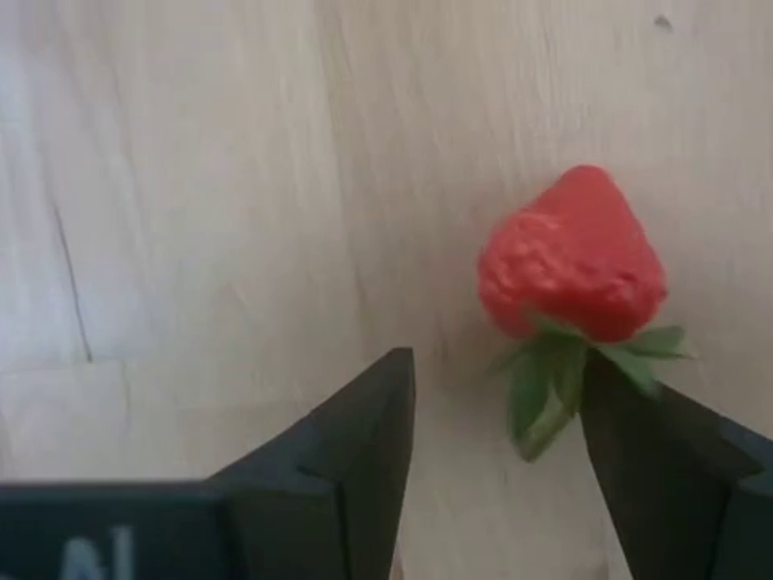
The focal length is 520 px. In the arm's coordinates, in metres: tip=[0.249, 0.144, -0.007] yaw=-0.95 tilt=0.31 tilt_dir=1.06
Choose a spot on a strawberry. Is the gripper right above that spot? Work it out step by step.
Strawberry: pixel (570, 256)
Where the gripper would land: (505, 377)
Offset right in the image ≈ 0.012 m
Offset up in the image ≈ 0.025 m
Image right, in the arm's axes = (cos(yaw), sin(yaw)) = (cos(-0.95), sin(-0.95)) = (0.582, -0.813)
Image up, in the arm's axes = (-sin(yaw), cos(yaw)) = (0.813, 0.582)
Move = offset right × image right + offset up × image up = 0.012 × (0.582, -0.813) + 0.025 × (0.813, 0.582) = (0.027, 0.005) m
Target = tip + move = (0.249, 0.144) + (0.027, 0.005) = (0.276, 0.149) m
Length of the move = √(0.027² + 0.005²) = 0.027 m
Lined up (within 0.02 m)? 0.027 ≥ 0.02, so no
